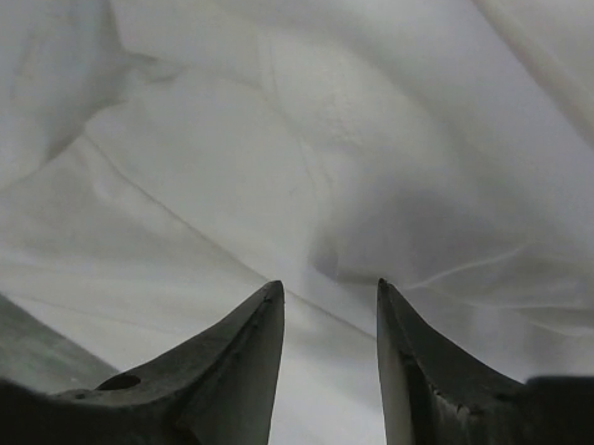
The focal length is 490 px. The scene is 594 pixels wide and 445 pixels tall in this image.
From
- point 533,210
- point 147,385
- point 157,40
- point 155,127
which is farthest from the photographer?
point 155,127

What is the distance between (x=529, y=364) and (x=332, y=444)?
0.331 feet

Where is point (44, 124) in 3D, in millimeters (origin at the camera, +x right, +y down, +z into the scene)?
(-91, -35, 186)

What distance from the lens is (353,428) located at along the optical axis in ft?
0.667

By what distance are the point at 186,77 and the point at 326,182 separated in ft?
0.181

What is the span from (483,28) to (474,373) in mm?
75

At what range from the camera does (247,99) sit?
0.503 ft

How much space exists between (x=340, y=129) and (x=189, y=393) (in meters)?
0.087

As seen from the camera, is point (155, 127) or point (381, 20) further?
point (155, 127)

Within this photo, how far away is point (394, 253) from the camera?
0.495 ft

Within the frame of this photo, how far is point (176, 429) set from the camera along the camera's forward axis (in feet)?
0.204

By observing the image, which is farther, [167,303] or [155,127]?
[167,303]

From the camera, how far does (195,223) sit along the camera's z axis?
0.602 ft

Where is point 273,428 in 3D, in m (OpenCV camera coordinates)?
(-0.010, 0.093, 0.221)

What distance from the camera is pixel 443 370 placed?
0.079 metres

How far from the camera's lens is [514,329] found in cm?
14.4

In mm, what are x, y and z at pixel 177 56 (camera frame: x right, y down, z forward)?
(-35, -49, 149)

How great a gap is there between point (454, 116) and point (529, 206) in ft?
0.098

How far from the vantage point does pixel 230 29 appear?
13.7 cm

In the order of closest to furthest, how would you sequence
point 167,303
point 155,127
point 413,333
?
point 413,333 → point 155,127 → point 167,303

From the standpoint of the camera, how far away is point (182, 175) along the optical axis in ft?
0.577

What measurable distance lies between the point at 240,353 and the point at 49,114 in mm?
133
